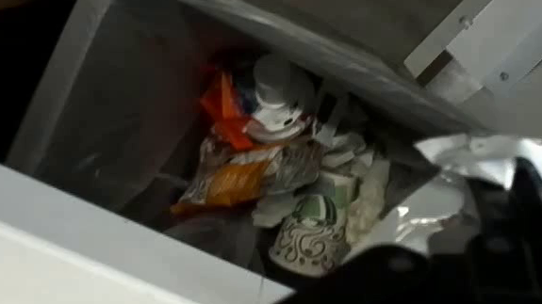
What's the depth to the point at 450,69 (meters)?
0.984 meters
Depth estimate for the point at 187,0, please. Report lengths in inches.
20.6 inches
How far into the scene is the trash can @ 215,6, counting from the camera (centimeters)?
52.2 centimeters
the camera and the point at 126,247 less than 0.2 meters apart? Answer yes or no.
no
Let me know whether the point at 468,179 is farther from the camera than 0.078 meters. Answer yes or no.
yes
